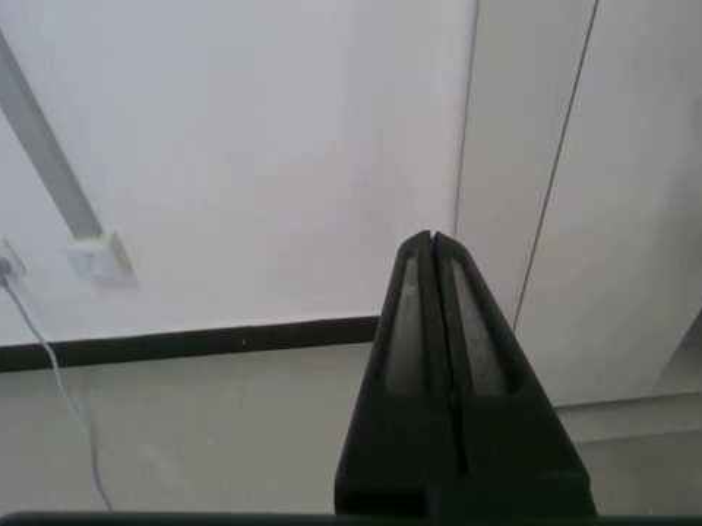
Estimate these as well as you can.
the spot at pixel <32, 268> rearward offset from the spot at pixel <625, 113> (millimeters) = 345
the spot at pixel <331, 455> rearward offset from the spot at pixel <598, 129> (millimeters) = 348
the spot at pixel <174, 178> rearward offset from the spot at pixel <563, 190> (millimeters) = 241
